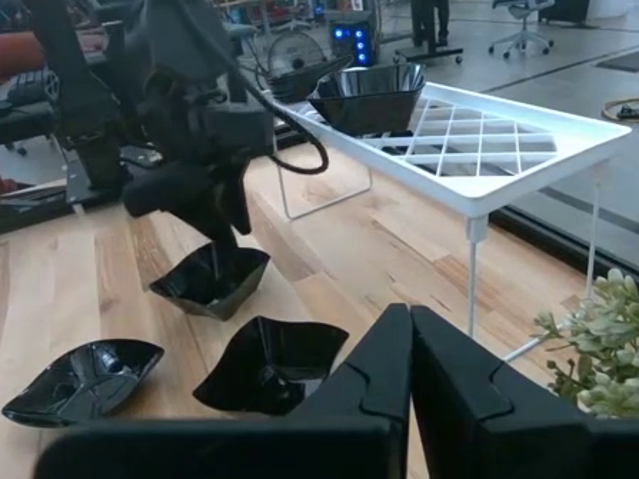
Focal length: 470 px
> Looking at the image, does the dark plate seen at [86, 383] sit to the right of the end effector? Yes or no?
No.
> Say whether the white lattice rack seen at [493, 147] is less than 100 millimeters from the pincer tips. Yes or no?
No.
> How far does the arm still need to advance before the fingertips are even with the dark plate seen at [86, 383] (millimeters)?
Approx. 194 millimeters.
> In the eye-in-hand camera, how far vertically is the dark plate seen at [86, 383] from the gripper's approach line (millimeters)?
Down: 168 millimeters.
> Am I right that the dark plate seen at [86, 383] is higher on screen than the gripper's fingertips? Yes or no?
No.
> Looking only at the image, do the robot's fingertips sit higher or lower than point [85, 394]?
Higher.
